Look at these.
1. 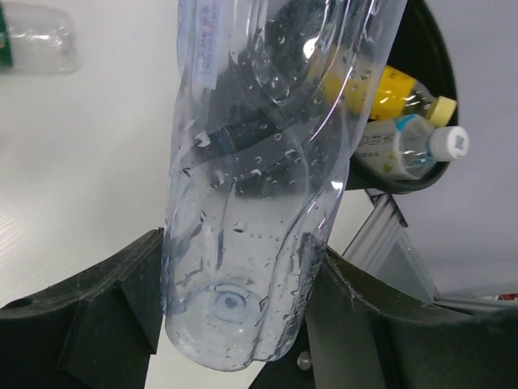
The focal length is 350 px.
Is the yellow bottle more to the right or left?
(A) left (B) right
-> B
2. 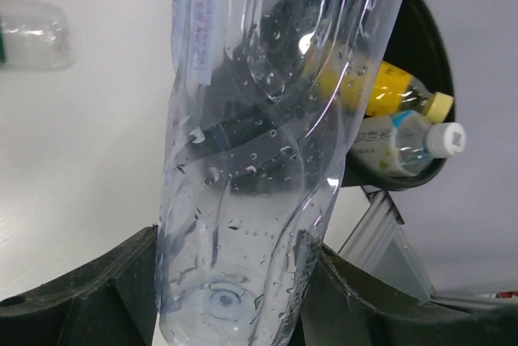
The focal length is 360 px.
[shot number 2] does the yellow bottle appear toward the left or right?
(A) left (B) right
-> B
